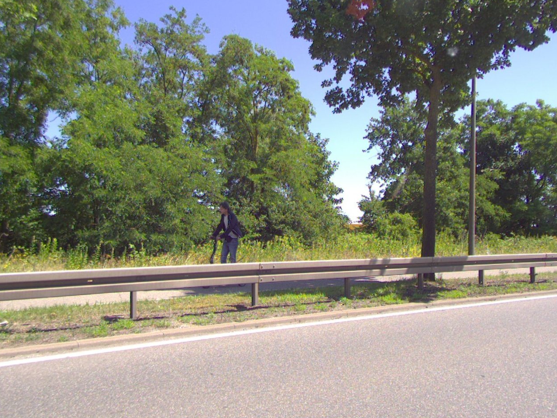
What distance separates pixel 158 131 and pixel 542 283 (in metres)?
14.6

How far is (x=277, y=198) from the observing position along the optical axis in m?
24.5

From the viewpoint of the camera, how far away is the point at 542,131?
112 ft

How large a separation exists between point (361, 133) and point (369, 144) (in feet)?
3.31

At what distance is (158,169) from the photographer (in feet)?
50.5

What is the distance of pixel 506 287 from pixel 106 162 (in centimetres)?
1253

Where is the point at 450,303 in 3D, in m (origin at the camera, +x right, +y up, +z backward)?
(3.07, -1.64, -8.17)

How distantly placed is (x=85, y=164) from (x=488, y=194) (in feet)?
94.2

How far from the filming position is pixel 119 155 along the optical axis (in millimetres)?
13833

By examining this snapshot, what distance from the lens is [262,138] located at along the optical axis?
87.5ft

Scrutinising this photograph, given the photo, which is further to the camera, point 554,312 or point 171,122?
point 171,122

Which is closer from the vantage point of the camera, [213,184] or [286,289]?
[286,289]

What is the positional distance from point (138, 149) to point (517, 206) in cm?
2703

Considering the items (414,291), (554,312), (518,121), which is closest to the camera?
(554,312)

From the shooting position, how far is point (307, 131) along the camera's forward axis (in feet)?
99.8

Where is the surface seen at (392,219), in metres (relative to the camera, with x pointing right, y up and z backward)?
(6.07, -0.57, -24.34)

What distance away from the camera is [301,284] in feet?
31.0

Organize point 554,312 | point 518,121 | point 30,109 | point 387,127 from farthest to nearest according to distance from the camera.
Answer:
point 518,121 > point 387,127 > point 30,109 > point 554,312

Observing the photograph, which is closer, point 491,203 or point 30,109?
point 30,109

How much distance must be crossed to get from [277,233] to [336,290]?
10000 millimetres

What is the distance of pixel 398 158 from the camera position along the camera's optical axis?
99.0 ft

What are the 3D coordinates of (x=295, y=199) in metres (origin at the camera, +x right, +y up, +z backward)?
(0.95, 0.51, -25.65)

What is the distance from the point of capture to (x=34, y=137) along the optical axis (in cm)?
1690
